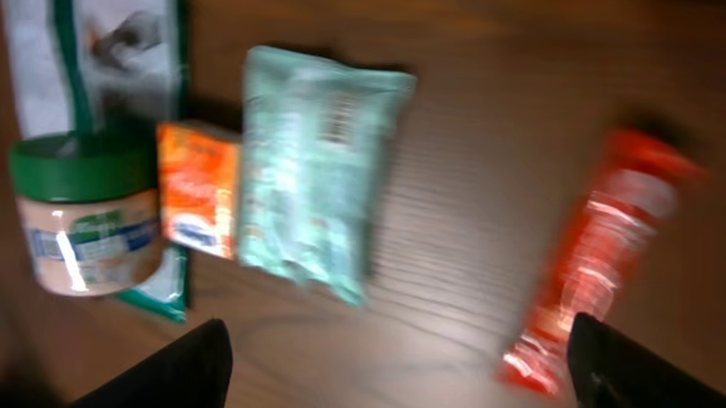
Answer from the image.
### If this camera image were flipped horizontally once, which side of the blue-green packet at (322, 107) would the red packet at (645, 170) be on: right or left?
left

### Which side of the red packet at (645, 170) would you tap to send it away from the middle of the picture, right or left?
left

